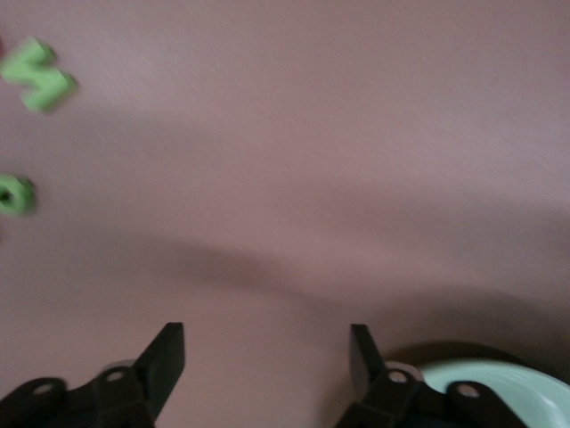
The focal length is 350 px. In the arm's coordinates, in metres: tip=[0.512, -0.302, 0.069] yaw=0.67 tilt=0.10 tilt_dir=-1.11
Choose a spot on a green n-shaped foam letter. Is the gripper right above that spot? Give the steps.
Green n-shaped foam letter: at (27, 67)
Spot straight below the gripper: (275, 287)
Gap right in the image ≈ -0.146 m
Gap up in the image ≈ 0.145 m
Image right, in the arm's axes = (cos(yaw), sin(yaw)) = (cos(0.67), sin(0.67)) = (0.784, 0.621)
Image up, in the arm's axes = (-sin(yaw), cos(yaw)) = (-0.621, 0.784)
Move = gap right × image right + gap up × image up = -0.146 × (0.784, 0.621) + 0.145 × (-0.621, 0.784) = (-0.205, 0.023) m
New position = tip + move = (0.512, -0.302) + (-0.205, 0.023) = (0.307, -0.279) m
Length of the move = √((-0.205)² + 0.023²) = 0.206 m
Lined up (within 0.02 m)? 0.206 ≥ 0.02, so no
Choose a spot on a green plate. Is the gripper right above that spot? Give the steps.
Green plate: at (539, 399)
Spot straight below the gripper: (275, 287)
Gap right in the image ≈ 0.185 m
Gap up in the image ≈ -0.083 m
Image right, in the arm's axes = (cos(yaw), sin(yaw)) = (cos(0.67), sin(0.67)) = (0.784, 0.621)
Image up, in the arm's axes = (-sin(yaw), cos(yaw)) = (-0.621, 0.784)
Move = gap right × image right + gap up × image up = 0.185 × (0.784, 0.621) + (-0.083) × (-0.621, 0.784) = (0.197, 0.050) m
New position = tip + move = (0.512, -0.302) + (0.197, 0.050) = (0.709, -0.252) m
Length of the move = √(0.197² + 0.050²) = 0.203 m
Lined up (within 0.02 m)? 0.203 ≥ 0.02, so no
